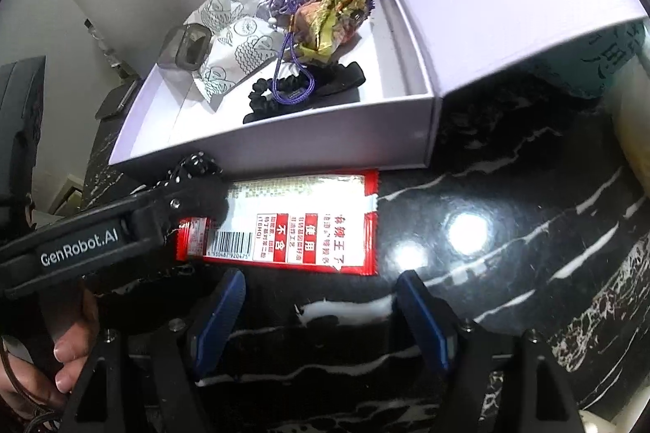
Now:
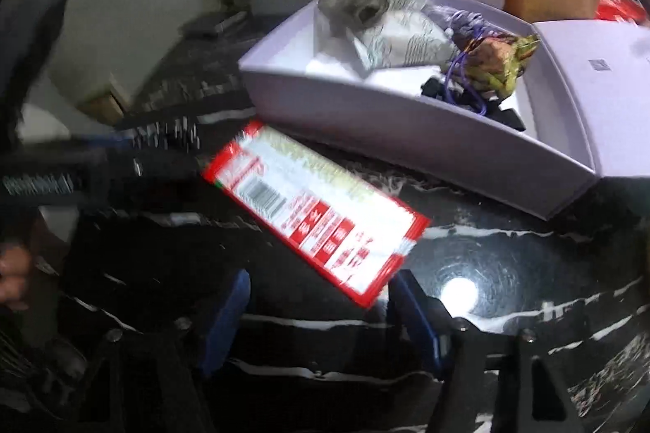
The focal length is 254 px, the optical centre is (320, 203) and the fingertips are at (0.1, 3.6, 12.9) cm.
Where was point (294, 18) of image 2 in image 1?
[144, 88]
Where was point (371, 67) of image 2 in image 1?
[217, 96]
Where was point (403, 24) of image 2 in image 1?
[227, 42]
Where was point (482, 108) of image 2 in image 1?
[311, 85]
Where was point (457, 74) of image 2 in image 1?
[290, 58]
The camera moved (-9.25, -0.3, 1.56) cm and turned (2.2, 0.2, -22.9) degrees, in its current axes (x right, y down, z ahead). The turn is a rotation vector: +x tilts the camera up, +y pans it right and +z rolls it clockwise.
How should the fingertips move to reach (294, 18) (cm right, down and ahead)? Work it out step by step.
Same point in image 1: (144, 88)
Lens distortion: too large to triangulate
Depth ≈ 16.0 cm
Right of the camera ≈ -2.1 cm
Down from the camera ≈ -14.5 cm
From the fingertips = (right, down, depth) − fingertips = (-2.1, -14.5, 16.0) − (0.1, 3.6, 12.9) = (-2.2, -18.1, 3.1) cm
Between the fingers? no
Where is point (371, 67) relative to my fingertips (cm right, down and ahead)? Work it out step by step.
Same point in image 1: (217, 96)
Lens distortion: too large to triangulate
Depth ≈ 18.0 cm
Right of the camera ≈ 4.0 cm
Down from the camera ≈ -10.9 cm
From the fingertips = (right, down, depth) − fingertips = (4.0, -10.9, 18.0) − (0.1, 3.6, 12.9) = (3.9, -14.5, 5.1) cm
Between the fingers? no
